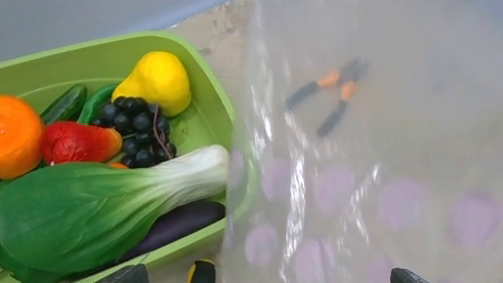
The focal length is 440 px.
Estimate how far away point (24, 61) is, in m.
0.478
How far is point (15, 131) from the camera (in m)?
0.435
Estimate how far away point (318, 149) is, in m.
0.550
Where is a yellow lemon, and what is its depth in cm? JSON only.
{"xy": [158, 82], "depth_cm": 48.6}
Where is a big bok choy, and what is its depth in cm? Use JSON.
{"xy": [77, 211], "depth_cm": 35.1}
